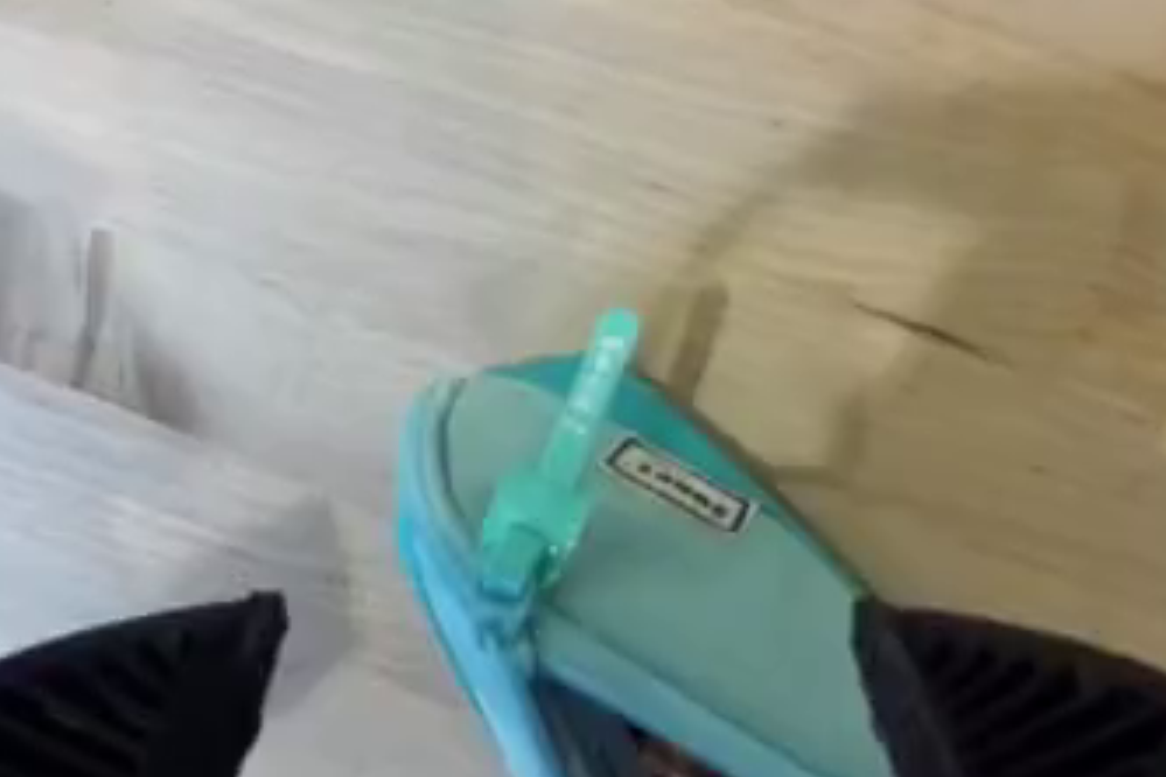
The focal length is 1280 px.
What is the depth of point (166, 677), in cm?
18.2
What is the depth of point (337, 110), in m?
0.33
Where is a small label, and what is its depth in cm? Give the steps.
Pixel: (646, 467)
Endpoints: (614, 451), (744, 520)
Apparent size = sqrt((744 - 614)^2 + (520 - 451)^2) = 147 px
True size ≈ 3.3 cm
Distance = focal length * true size / apparent size = 1280 * 3.3 / 147 = 28.7 cm
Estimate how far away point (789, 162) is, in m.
0.30
